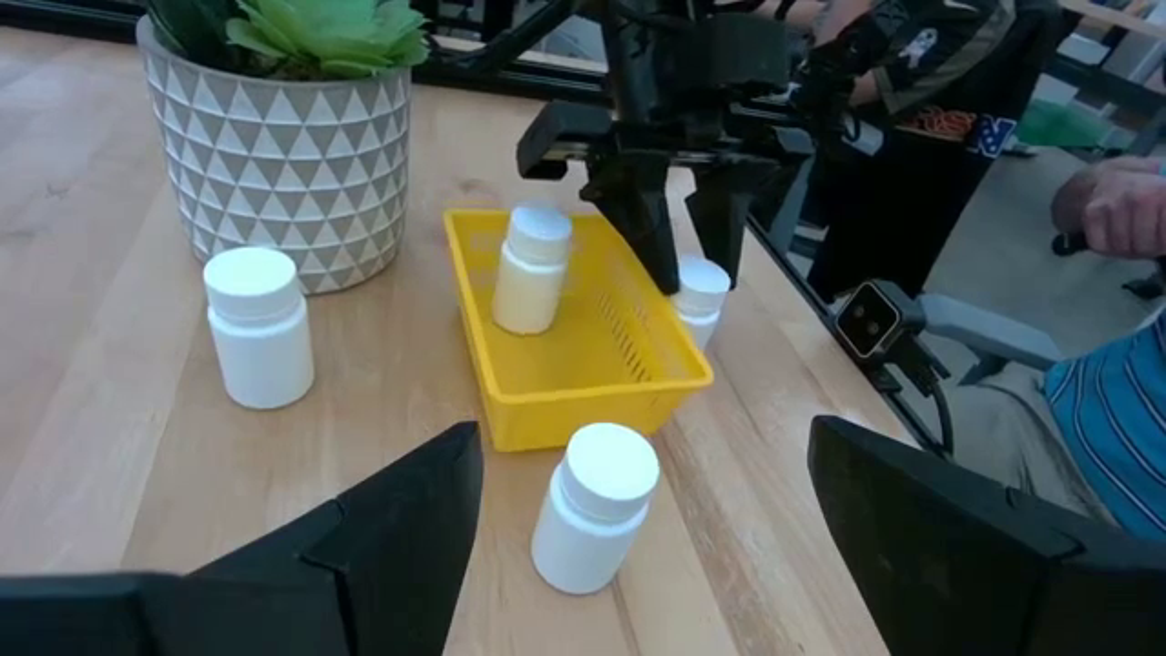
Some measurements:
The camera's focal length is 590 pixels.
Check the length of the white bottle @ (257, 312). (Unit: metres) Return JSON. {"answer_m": 0.078}
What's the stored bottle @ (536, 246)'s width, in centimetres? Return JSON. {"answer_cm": 3.8}
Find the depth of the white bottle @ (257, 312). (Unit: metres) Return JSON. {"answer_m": 0.251}
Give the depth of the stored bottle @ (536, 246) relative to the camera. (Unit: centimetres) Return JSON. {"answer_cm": 33.3}
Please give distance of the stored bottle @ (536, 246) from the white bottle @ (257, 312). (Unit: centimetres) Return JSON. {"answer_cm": 14.5}
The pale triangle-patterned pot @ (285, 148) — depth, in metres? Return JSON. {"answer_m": 0.290}
